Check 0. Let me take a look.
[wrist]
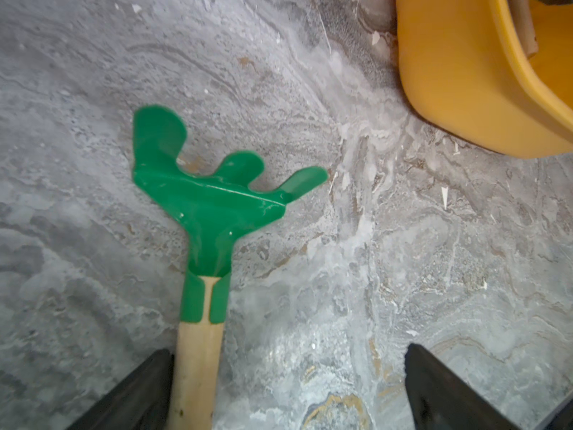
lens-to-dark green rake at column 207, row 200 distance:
0.09 m
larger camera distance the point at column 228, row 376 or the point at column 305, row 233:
The point at column 305, row 233
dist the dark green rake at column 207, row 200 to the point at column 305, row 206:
0.06 m
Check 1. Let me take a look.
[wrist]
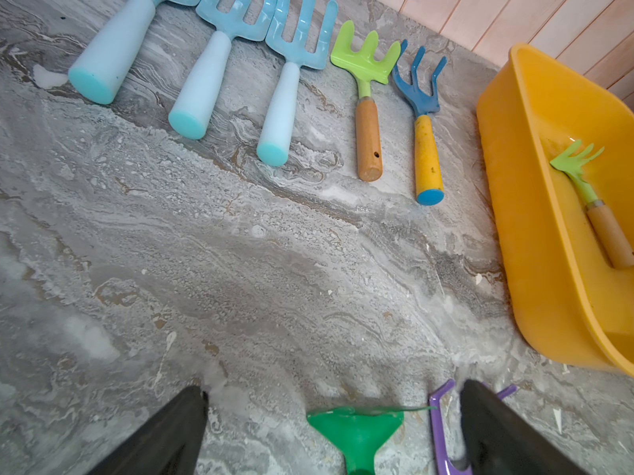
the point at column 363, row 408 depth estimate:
0.18 m
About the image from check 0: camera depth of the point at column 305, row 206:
0.14 m
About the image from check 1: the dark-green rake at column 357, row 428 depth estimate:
0.17 m
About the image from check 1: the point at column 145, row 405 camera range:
0.15 m
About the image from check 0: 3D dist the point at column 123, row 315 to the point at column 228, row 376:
0.05 m
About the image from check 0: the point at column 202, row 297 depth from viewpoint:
0.09 m
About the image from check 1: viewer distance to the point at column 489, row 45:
0.45 m
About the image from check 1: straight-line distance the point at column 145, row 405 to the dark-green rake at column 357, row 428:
0.13 m
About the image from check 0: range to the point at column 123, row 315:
0.10 m
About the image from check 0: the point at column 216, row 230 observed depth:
0.10 m
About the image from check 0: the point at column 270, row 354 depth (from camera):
0.12 m
